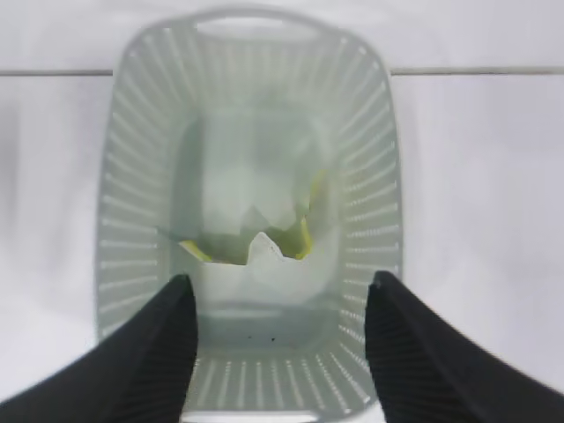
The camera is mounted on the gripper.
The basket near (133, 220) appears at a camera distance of 26.2 centimetres.
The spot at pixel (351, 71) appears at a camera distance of 25.1 centimetres.
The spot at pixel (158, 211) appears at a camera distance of 29.2 centimetres.
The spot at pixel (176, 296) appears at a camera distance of 10.1 centimetres.
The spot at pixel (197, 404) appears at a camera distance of 23.0 centimetres.
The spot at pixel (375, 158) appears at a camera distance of 25.3 centimetres.
